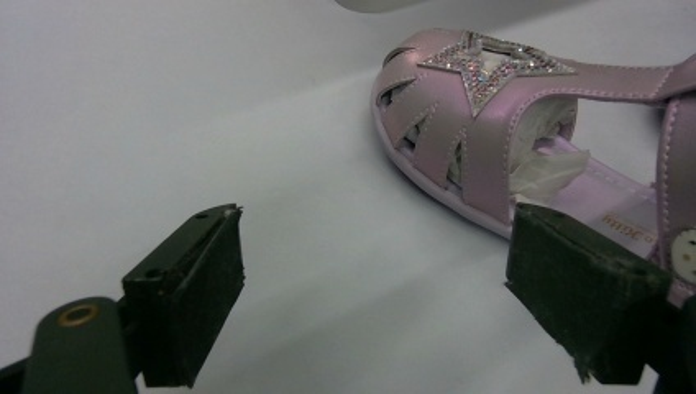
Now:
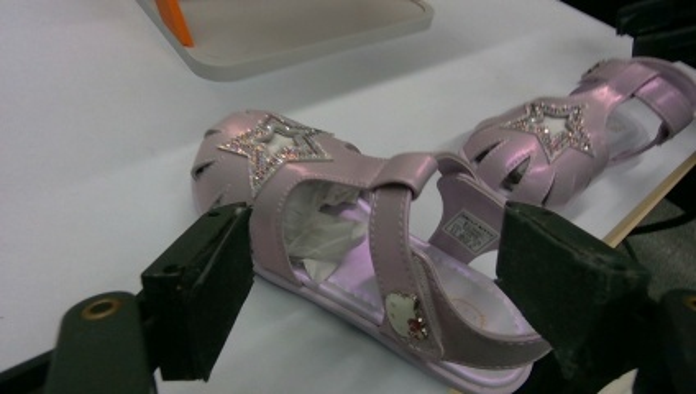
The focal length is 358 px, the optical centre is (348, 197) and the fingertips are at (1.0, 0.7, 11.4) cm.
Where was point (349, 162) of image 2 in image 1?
[605, 75]
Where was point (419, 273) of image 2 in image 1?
out of view
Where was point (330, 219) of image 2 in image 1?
[532, 153]
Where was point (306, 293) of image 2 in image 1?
[510, 233]
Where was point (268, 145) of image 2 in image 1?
[482, 60]
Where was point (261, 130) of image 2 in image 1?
[468, 45]
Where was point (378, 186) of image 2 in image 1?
[675, 95]
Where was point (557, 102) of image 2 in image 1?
out of view
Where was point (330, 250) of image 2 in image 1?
[547, 186]
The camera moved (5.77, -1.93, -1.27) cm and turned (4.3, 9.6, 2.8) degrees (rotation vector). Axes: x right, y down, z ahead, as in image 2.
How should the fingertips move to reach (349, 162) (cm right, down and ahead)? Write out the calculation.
In image 1: (605, 75)
Lens distortion: small
Without the rotation = (605, 75) rotated by (-4.3, -9.6, -2.8) degrees = (514, 105)
Parallax in x = 514 − 349 = 165 px
Pixels from centre = 514 − 348 = 166 px
Depth = (focal length × move right − pixels from centre × move ahead) / parallax = (358 × 5.77 − 166 × (-1.27)) / 165 = (2065.66 − (-210.82)) / 165 = 2276.48 / 165 = 13.8 cm
Right of the camera = (x − centre x) × depth / focal length = (349 − 348) × 13.8 / 358 = 0.0 cm
Down from the camera = (y − centre y) × depth / focal length = (162 − 197) × 13.8 / 358 = -1.3 cm
From the fingertips = (right, down, depth) − fingertips = (0.0, -1.3, 13.8) − (1.0, 0.7, 11.4) = (-1.0, -2.0, 2.4) cm
Would closing now pinch that exact spot? no
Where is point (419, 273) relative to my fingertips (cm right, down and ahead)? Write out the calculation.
In image 1: out of view, so can't triangulate
Estimated depth ≈ 11.1 cm
Right of the camera = (x − centre x) × depth / focal length = (419 − 348) × 11.1 / 358 = 2.2 cm
Down from the camera = (y − centre y) × depth / focal length = (273 − 197) × 11.1 / 358 = 2.4 cm
From the fingertips = (right, down, depth) − fingertips = (2.2, 2.4, 11.1) − (1.0, 0.7, 11.4) = (1.2, 1.7, -0.3) cm
Would closing now pinch that exact spot? maybe
